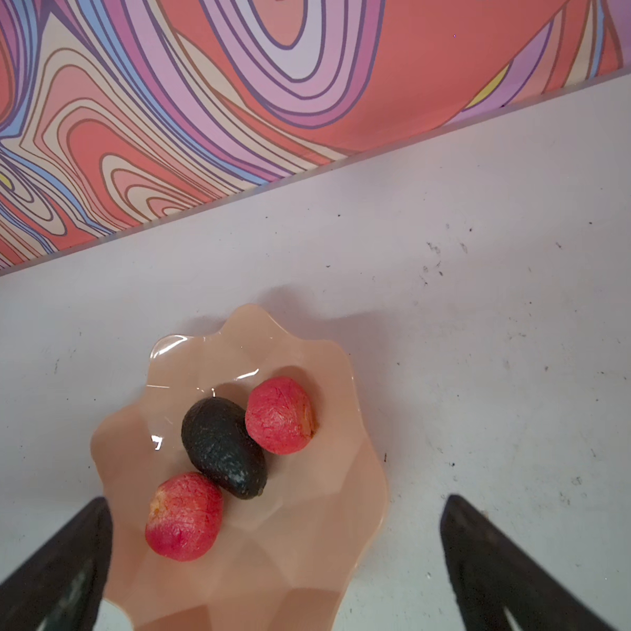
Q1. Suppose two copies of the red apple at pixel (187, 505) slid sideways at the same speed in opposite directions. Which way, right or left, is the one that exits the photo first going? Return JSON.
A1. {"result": "left"}

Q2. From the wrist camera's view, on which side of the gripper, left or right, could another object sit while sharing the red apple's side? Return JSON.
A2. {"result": "left"}

